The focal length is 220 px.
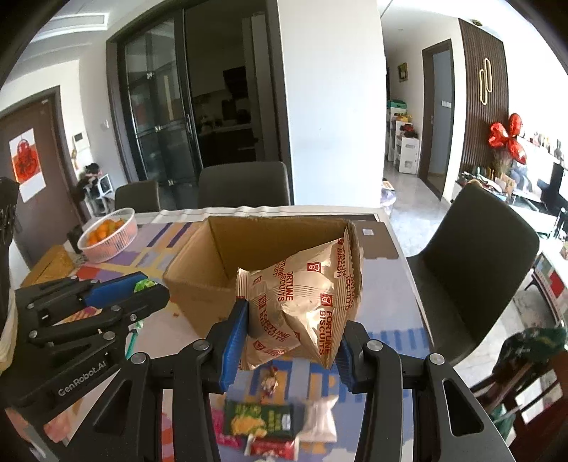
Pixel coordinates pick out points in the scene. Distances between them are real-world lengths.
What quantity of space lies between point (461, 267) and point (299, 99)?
3.892ft

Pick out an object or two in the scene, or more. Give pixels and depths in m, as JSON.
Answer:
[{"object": "white packet", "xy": [322, 419], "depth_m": 0.198}]

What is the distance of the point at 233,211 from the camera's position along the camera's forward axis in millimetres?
694

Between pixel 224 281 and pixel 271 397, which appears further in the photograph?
pixel 224 281

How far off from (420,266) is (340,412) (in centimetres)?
69.0

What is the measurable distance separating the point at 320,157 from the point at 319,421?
134.3 centimetres

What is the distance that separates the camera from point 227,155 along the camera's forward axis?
3.278 metres

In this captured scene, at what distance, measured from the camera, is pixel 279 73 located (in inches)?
39.23

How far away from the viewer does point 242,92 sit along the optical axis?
9.310ft

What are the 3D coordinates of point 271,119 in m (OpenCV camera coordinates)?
(-0.111, -0.853, 1.313)

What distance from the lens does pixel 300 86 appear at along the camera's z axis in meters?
1.035

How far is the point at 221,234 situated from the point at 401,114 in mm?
4025

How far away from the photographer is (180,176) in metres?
1.678

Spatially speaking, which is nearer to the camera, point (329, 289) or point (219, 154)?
point (329, 289)

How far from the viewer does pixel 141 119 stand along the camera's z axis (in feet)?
4.474

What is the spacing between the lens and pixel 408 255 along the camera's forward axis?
1.556m

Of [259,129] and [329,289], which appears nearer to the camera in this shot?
[329,289]

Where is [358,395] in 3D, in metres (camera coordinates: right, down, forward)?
(0.096, 0.205, 0.236)
